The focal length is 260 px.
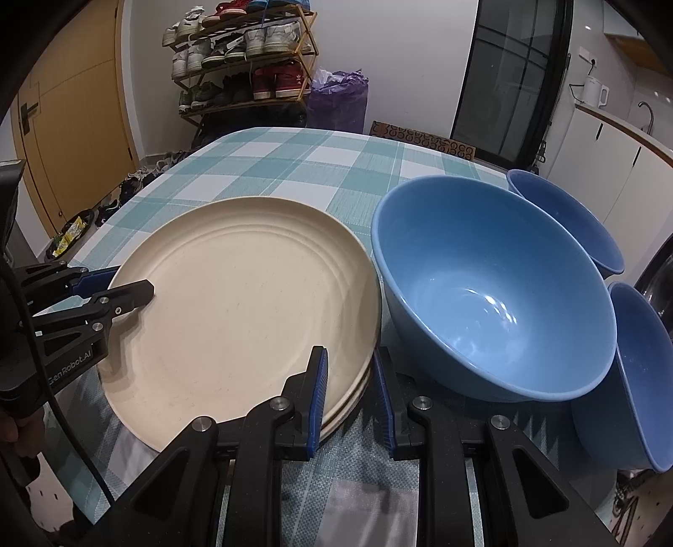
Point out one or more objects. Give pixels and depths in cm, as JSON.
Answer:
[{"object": "large bowl", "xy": [496, 295], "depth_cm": 19.4}]

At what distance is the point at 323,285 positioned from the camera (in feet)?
0.583

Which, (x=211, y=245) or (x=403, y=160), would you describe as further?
(x=403, y=160)

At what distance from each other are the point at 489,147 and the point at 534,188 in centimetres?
173.1

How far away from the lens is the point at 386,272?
0.102m

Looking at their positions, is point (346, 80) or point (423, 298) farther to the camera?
point (346, 80)

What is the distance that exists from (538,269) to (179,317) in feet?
0.913

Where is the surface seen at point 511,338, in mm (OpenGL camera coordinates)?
(128, -37, -172)

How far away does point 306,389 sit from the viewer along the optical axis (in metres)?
0.087

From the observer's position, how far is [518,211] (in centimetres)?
16.9

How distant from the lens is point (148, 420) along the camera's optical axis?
0.107 metres

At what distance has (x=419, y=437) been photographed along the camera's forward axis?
0.066 m

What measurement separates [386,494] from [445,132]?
4.234ft

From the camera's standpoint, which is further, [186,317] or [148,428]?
[186,317]

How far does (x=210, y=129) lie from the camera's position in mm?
1002

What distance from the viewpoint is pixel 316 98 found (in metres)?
0.724

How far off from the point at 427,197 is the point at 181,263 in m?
0.198

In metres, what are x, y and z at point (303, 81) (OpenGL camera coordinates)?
(-0.182, 0.851, -0.777)
